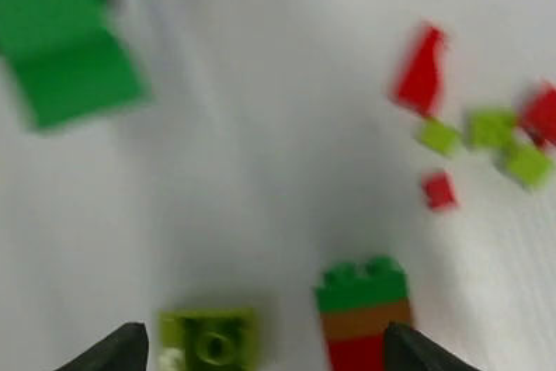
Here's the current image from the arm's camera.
Query: Distance from the jaw tips to the lime brick at <209, 345> along the approach axis (meters)? Format: JSON
Result: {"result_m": 0.047}
Query: how much left or right till im lined up with the lime brick at <209, 345>
Measure in meters. Format: JSON Count right as positive.
Result: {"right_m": -0.024}
